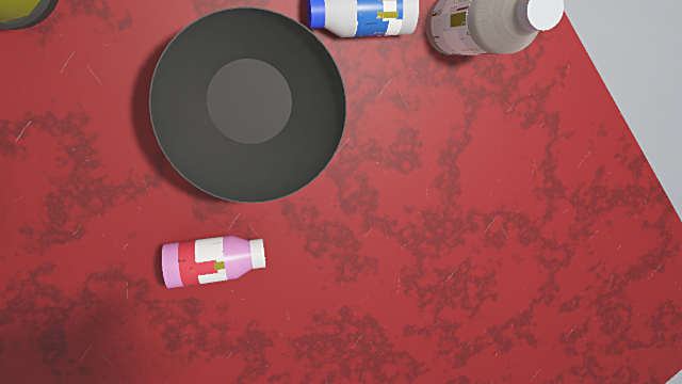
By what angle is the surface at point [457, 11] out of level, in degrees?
90°.
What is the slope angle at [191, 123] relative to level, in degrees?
56°.
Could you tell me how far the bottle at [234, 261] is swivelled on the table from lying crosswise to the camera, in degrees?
3°.
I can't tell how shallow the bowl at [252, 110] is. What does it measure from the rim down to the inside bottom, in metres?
0.08 m.
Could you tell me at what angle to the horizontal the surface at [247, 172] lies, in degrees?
60°.
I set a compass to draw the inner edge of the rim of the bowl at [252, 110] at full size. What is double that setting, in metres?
0.16 m.
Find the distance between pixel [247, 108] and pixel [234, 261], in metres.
0.15 m.
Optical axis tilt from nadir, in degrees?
20°.
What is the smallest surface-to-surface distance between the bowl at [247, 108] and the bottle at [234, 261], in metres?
0.07 m.
